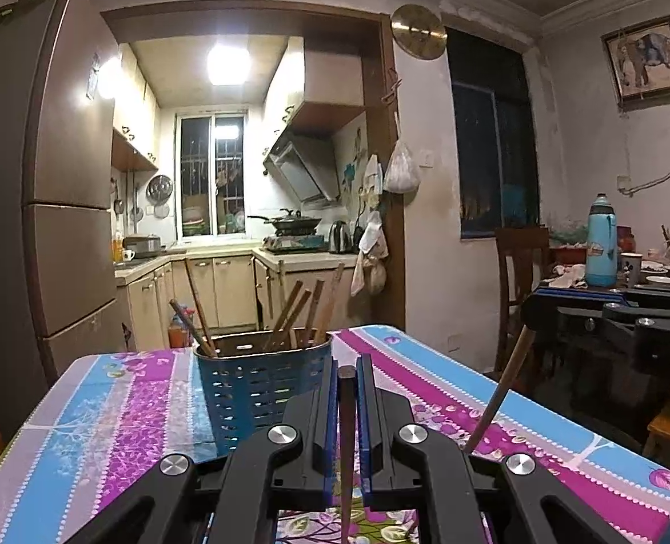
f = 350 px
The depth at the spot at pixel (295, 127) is 2.24 metres.
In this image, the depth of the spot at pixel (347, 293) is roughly 1.93 metres.
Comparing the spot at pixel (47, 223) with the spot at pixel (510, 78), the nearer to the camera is the spot at pixel (47, 223).
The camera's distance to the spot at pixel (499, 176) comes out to 1.98 metres.
